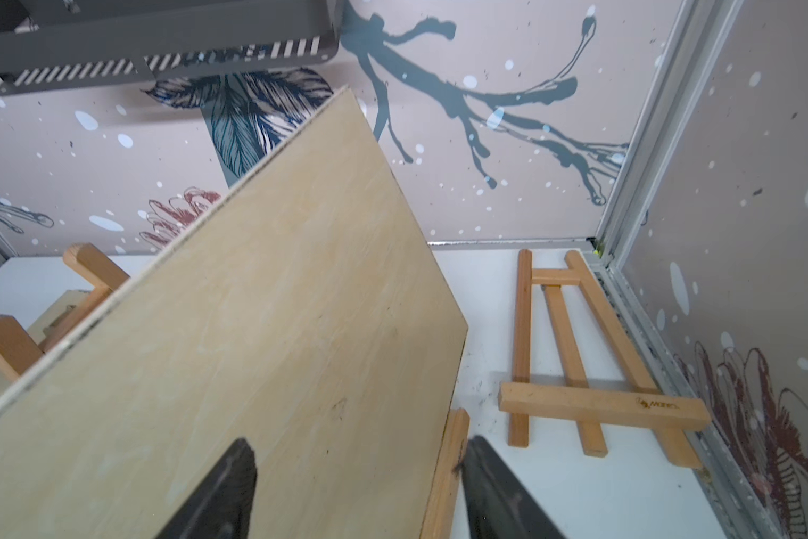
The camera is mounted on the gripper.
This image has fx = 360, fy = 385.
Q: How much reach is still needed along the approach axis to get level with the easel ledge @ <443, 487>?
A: 0.138 m
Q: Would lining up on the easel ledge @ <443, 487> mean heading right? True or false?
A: True
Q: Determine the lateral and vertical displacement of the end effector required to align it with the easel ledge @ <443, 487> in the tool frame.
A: 0.075 m to the right, 0.236 m down
